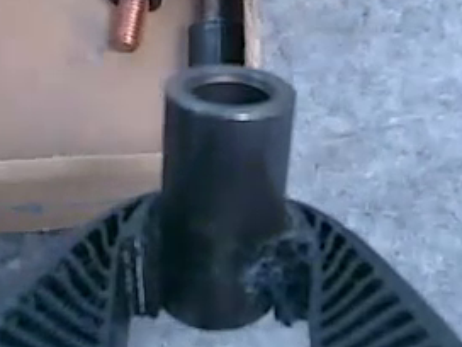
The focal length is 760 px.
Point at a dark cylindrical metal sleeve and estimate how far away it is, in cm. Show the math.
Pixel: (221, 213)
Endpoints: (216, 329), (230, 66)
Apparent size = √((230 − 216)² + (329 − 66)²) = 263 px
Actual size ≈ 4.0 cm
Depth = focal length × actual size / apparent size = 760 × 4.0 / 263 = 11.6 cm
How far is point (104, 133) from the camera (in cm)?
24.0
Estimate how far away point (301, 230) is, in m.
0.12
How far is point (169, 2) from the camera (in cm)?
25.6
